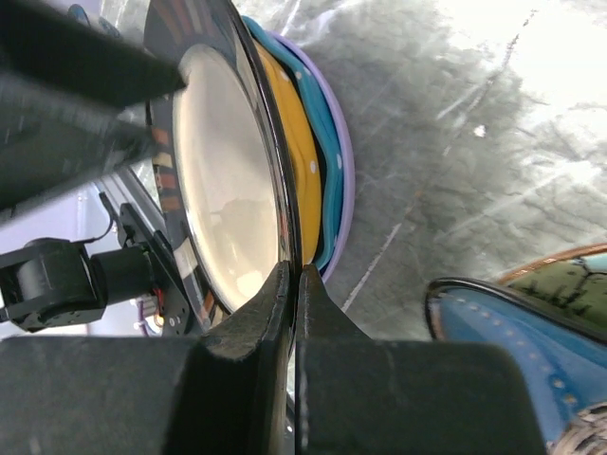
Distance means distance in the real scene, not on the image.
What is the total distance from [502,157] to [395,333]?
11.9 cm

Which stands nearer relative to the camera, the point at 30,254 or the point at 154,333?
the point at 30,254

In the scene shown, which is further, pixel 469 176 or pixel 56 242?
pixel 56 242

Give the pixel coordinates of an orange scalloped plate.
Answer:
[294,152]

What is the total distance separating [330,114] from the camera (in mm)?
202

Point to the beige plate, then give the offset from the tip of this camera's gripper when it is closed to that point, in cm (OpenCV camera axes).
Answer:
(223, 180), offset (-4.6, -4.5, 6.7)

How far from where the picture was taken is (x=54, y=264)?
1.210 feet

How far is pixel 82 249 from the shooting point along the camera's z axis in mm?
412

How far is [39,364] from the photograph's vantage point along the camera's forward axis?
3.2 cm

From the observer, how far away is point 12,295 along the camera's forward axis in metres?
0.349

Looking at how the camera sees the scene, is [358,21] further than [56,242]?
No

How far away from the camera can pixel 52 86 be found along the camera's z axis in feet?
0.551

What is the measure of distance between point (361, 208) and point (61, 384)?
209mm

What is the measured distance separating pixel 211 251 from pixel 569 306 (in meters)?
0.196

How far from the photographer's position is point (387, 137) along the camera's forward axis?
8.34 inches

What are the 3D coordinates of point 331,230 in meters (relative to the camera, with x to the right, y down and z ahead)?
(0.011, 0.003, 0.205)

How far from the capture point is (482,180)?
0.588 ft

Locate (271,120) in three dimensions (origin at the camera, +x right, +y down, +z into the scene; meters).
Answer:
(-0.013, -0.035, 0.123)

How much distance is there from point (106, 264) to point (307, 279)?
1.212 feet
